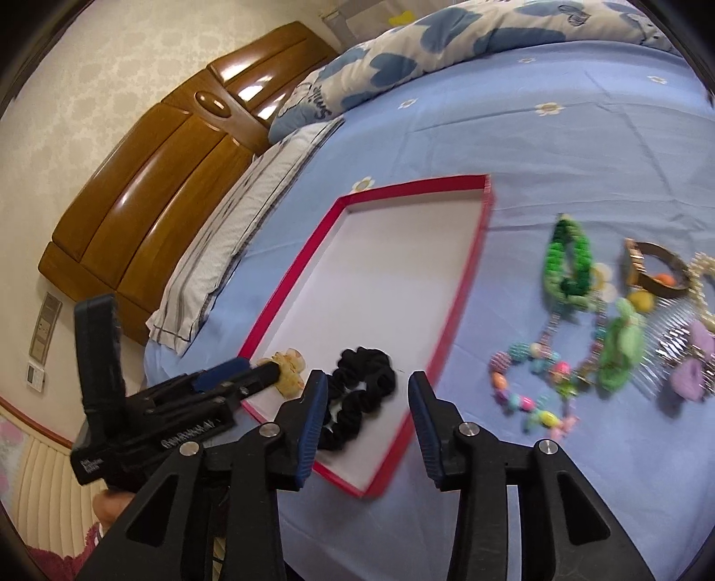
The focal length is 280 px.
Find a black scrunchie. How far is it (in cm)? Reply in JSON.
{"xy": [362, 393], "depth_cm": 17.9}
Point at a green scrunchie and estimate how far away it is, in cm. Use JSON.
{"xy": [567, 258], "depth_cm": 15.4}
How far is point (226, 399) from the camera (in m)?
0.137
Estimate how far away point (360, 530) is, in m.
0.140
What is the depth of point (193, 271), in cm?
51.0
